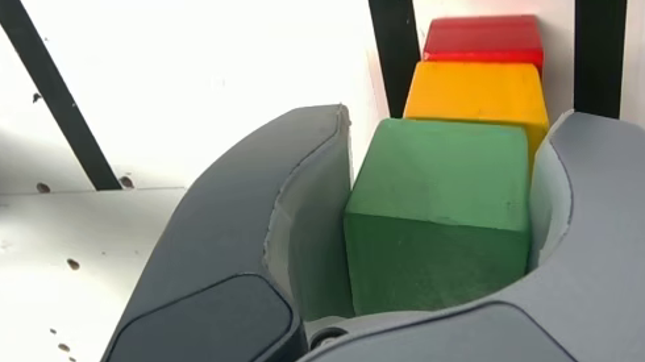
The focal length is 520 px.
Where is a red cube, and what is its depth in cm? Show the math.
Location: (485, 40)
Endpoints: (427, 32), (541, 43)
Span in the image = √((541 − 427)² + (43 − 32)²) = 115 px
True span ≈ 4.2 cm
Depth = focal length × true span / span in the image = 520 × 4.2 / 115 = 19.0 cm
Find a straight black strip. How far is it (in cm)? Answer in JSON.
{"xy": [30, 51], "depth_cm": 26.4}
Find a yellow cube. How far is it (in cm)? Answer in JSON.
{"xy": [477, 95], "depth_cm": 15.4}
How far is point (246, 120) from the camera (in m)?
0.257
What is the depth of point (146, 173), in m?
0.293
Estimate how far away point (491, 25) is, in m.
0.194
